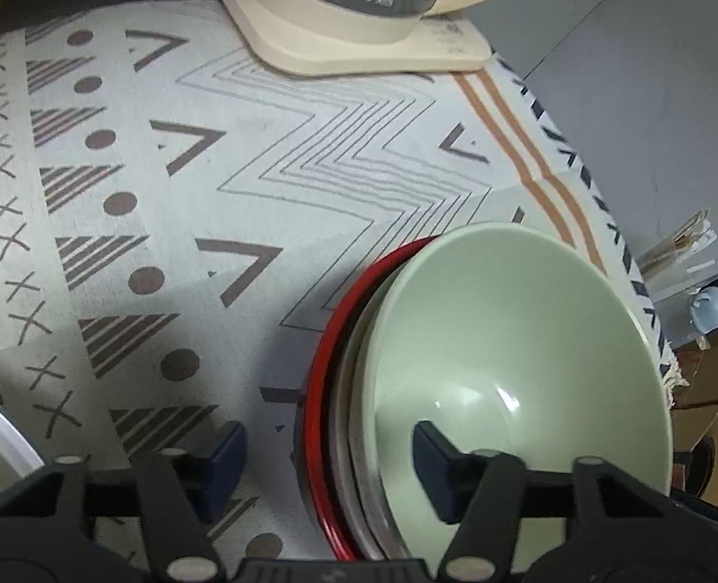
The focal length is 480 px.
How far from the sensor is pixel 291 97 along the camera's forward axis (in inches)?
11.09

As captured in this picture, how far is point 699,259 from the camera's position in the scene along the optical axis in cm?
60.2

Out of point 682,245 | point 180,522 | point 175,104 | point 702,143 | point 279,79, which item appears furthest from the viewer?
point 702,143

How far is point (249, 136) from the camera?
10.17 inches

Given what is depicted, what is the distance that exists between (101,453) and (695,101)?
0.969 meters

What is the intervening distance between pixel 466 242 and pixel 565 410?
9.9 centimetres

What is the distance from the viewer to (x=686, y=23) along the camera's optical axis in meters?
0.601

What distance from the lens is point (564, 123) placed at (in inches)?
35.96

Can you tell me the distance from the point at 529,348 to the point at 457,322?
0.129ft

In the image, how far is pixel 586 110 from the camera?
33.72 inches

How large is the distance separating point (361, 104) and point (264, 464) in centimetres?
23.1

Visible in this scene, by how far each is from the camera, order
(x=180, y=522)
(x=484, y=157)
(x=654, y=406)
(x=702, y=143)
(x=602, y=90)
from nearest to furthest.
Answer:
(x=180, y=522) → (x=654, y=406) → (x=484, y=157) → (x=702, y=143) → (x=602, y=90)

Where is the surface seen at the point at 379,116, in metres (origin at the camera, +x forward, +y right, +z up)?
(0.302, 0.015, 0.117)

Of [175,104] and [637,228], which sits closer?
[175,104]

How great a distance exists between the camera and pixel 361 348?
13.2cm

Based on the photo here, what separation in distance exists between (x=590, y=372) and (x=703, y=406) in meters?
0.921

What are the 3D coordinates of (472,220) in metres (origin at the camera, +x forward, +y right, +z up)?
(0.300, 0.074, 0.047)

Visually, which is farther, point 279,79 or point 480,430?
point 279,79

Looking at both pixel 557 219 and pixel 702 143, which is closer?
pixel 557 219

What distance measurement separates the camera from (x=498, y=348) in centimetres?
19.8

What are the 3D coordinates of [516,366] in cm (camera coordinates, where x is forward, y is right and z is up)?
(20.1, 7.0, -3.2)

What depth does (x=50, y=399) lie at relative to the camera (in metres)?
0.165

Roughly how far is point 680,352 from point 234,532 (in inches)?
48.99
